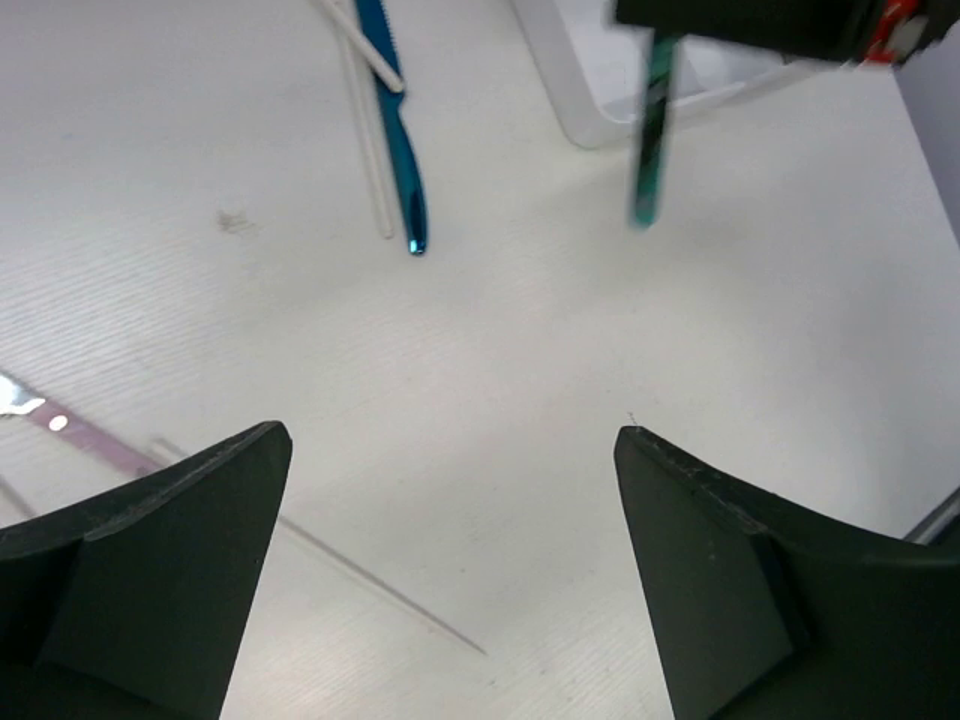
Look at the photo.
To give the pink-handled knife at [21, 401] more sideways clearance from the unsorted blue knife at [408, 203], which way should the pink-handled knife at [21, 401] be slid in the image, left or right? left
With the origin at the pink-handled knife at [21, 401] and x increasing to the right in the image, is the unsorted blue knife at [408, 203]'s x coordinate negative or positive? positive
